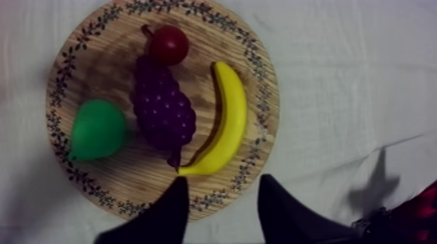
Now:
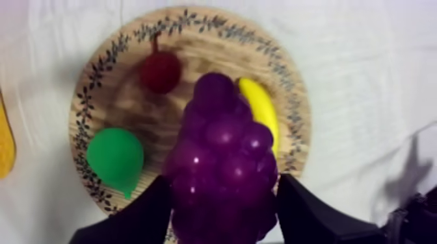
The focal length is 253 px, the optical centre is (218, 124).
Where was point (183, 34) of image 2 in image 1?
[171, 14]
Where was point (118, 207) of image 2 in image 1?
[80, 171]
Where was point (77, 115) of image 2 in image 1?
[58, 72]
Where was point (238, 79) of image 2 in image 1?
[214, 62]
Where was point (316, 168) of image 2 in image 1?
[280, 162]
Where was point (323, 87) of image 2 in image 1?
[294, 84]
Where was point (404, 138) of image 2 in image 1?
[372, 149]
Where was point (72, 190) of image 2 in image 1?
[38, 148]
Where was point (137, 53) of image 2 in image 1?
[126, 24]
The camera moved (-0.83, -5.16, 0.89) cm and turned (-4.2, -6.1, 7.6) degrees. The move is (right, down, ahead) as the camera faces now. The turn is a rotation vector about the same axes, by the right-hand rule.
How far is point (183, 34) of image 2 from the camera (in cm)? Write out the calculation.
Match in image 1: (171, 14)
Lens distortion: too large to triangulate
Estimated depth ≈ 29.8 cm
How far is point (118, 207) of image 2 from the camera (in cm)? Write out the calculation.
Match in image 1: (80, 171)
Lens distortion: too large to triangulate
Estimated depth ≈ 31.2 cm
